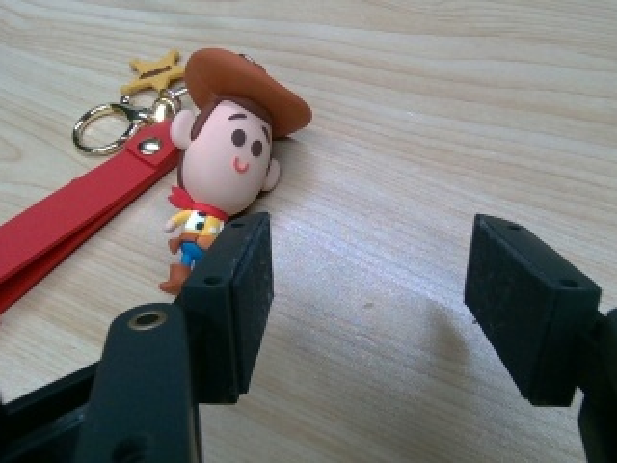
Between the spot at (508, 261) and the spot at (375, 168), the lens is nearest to the spot at (508, 261).
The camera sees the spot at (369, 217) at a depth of 0.131 m.
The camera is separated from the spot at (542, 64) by 0.163 m.
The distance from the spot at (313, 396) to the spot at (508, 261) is 0.058 m.
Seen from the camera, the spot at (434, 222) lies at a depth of 0.128 m.
